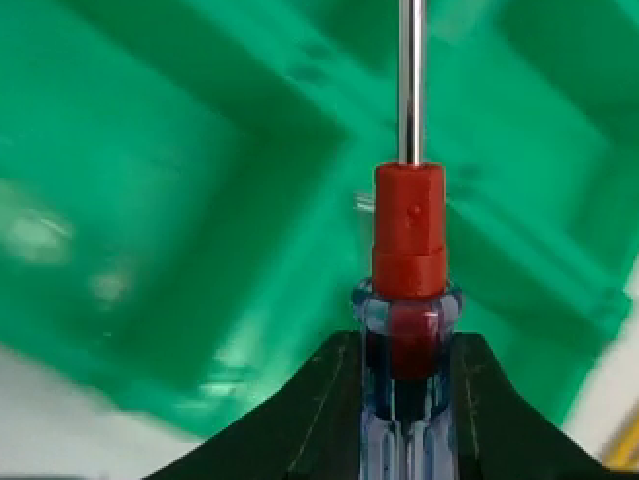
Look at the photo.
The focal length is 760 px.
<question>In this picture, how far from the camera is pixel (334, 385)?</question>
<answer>Approx. 0.112m</answer>
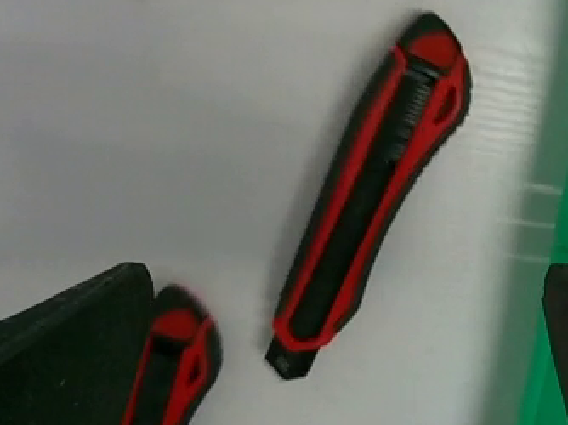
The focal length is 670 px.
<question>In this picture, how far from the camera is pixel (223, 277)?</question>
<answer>Approx. 0.287m</answer>
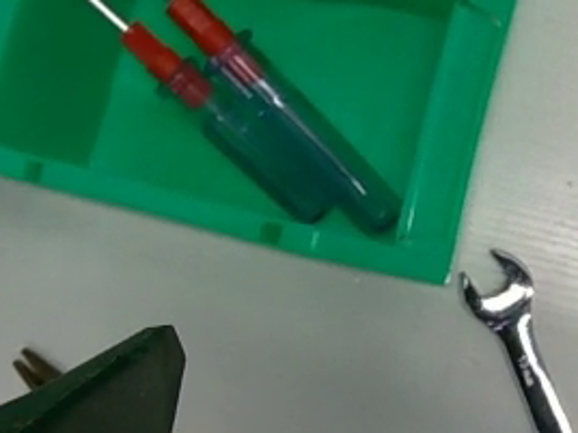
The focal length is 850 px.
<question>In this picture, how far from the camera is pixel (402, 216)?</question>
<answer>Approx. 0.306m</answer>
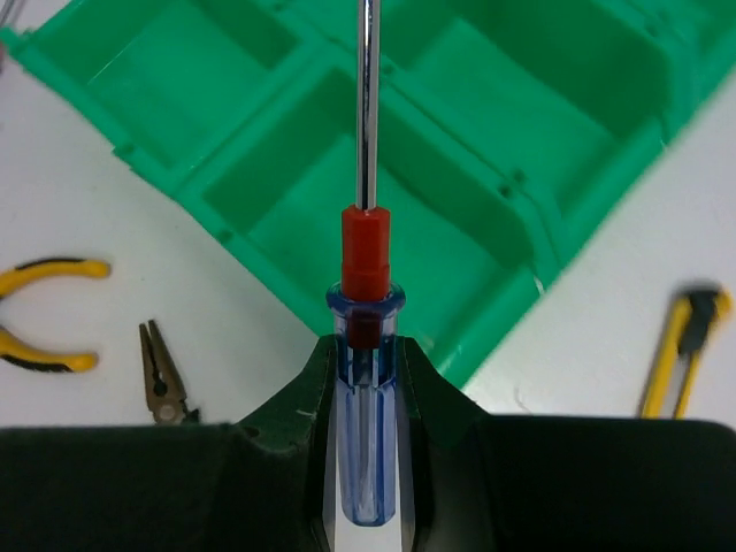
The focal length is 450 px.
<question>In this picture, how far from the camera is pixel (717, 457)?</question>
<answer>Approx. 0.033m</answer>
